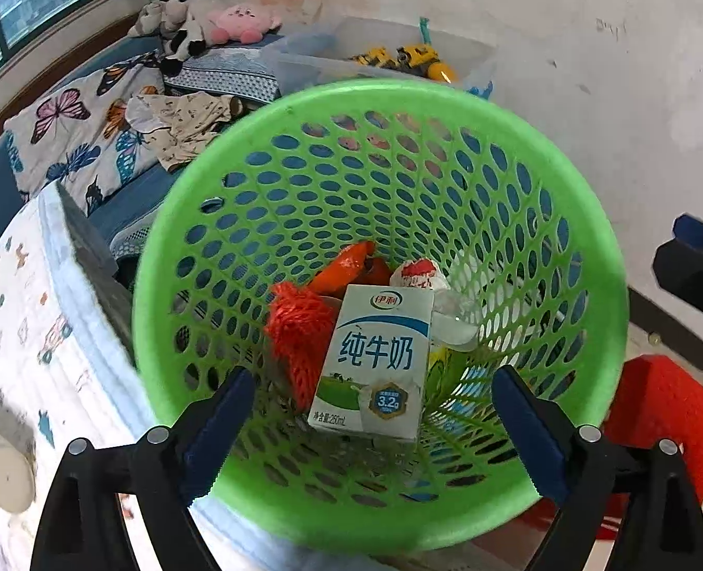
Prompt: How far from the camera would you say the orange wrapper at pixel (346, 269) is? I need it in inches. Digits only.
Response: 13.2

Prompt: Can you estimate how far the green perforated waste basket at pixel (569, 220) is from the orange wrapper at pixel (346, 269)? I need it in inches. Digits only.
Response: 8.9

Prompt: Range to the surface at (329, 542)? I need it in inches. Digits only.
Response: 3.8

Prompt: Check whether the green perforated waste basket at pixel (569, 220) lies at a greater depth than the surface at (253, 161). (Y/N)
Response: N.

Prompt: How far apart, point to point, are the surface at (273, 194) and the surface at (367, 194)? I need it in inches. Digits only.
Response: 3.4

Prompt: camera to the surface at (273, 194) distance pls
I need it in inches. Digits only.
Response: 9.5

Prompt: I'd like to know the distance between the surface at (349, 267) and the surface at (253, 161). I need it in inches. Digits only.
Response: 6.3

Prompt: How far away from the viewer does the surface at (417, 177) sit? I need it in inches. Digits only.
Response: 9.9

